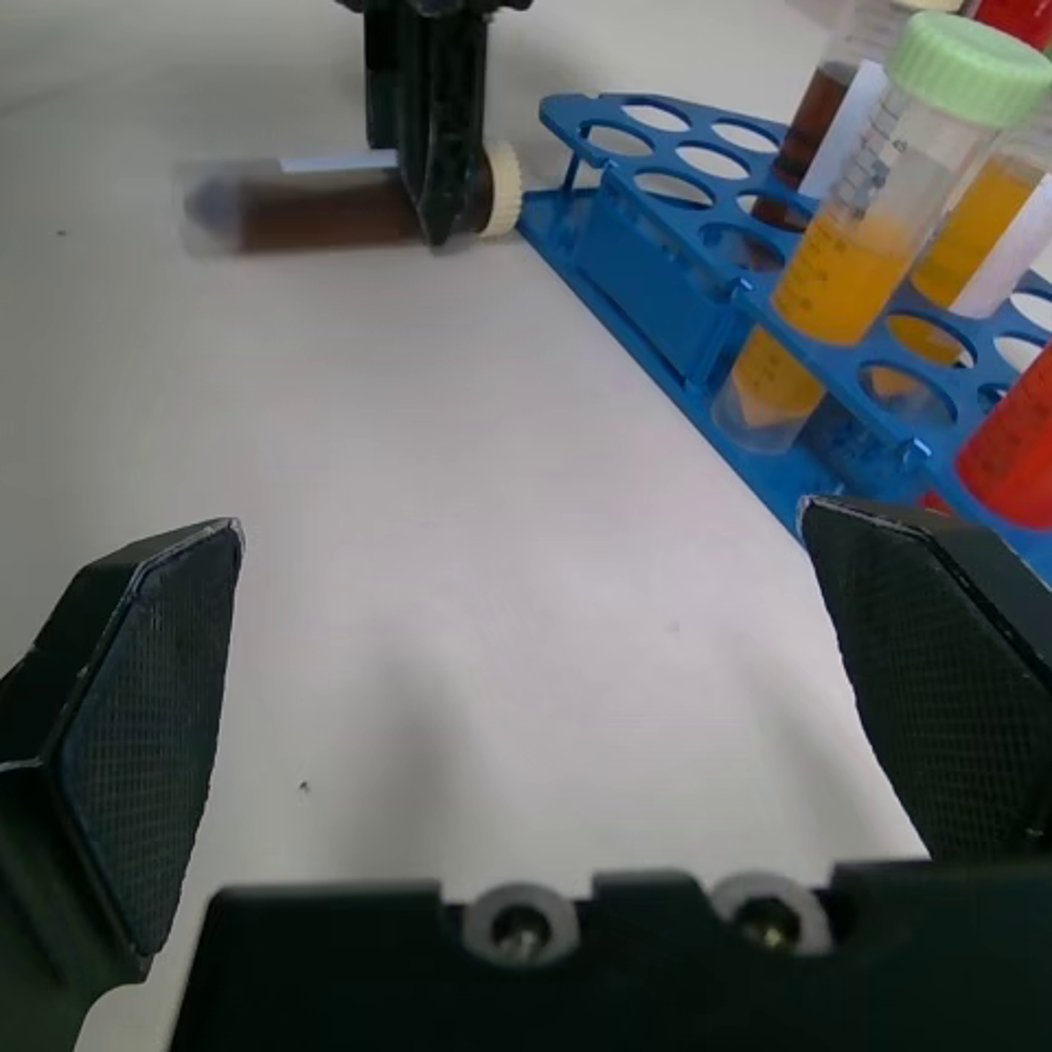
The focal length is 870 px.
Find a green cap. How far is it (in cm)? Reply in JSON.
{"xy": [958, 64], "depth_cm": 18.5}
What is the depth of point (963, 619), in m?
0.071
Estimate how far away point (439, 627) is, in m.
0.204
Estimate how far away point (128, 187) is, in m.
0.297
